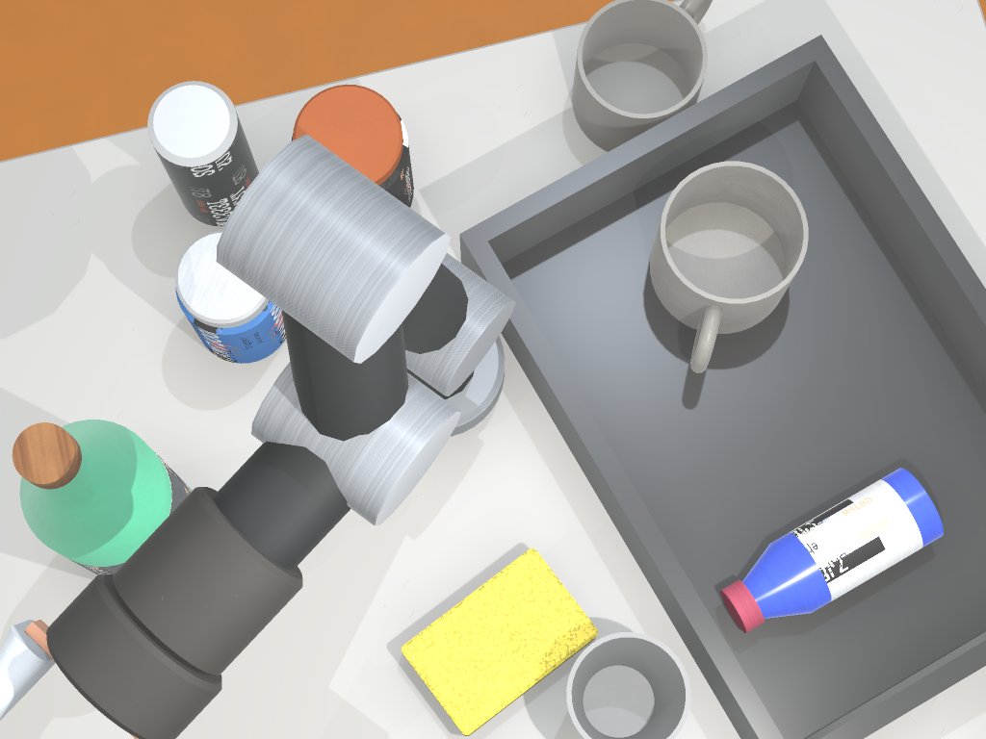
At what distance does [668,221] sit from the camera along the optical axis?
126.5cm

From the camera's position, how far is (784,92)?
4.147 feet

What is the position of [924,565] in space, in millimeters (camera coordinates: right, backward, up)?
(270, -1236, -123)

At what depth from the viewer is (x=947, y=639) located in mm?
1227

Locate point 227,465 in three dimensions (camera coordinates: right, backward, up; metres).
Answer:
(-0.168, -1.252, -0.061)

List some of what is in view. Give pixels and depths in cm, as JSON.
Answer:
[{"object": "bottle", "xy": [836, 551], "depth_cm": 118.9}, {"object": "sponge", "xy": [499, 642], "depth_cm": 120.2}]

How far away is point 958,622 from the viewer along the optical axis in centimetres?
122.9

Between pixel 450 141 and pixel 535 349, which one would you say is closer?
pixel 535 349

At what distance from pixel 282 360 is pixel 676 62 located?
326mm

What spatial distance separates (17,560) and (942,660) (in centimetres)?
57.5

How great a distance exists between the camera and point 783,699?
1.219 m

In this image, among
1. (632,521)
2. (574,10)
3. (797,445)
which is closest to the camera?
(632,521)

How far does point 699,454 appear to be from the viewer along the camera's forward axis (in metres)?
1.251

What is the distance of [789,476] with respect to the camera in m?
1.248

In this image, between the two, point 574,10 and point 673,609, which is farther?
point 574,10

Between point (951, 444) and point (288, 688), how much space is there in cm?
44.5

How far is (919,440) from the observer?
1253 millimetres

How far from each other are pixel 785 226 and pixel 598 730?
0.336m
